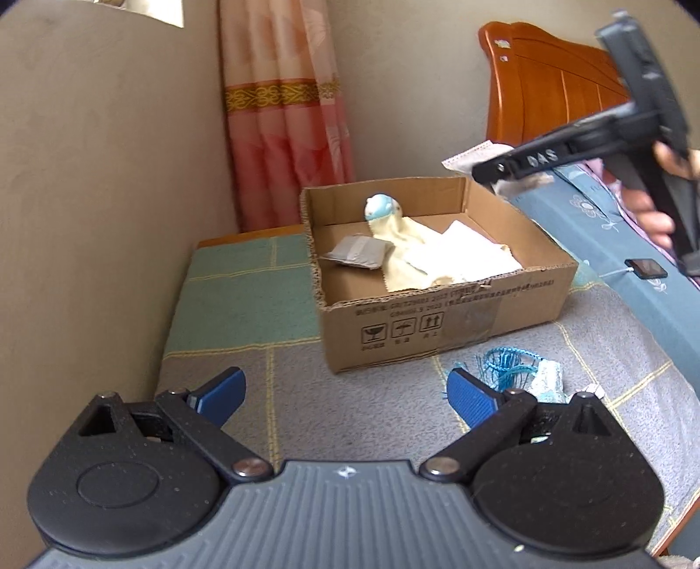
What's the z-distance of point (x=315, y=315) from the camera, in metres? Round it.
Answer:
0.33 m, roughly.
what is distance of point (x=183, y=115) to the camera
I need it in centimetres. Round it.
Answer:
41 cm from the camera.
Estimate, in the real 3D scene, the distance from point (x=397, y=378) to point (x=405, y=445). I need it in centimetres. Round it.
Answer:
Best guess: 6 cm.
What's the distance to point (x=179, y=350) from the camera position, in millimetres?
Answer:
It's roughly 290 mm from the lens.
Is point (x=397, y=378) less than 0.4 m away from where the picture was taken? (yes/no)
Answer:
yes
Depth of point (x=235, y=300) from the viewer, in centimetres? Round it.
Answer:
Approximately 35 cm.
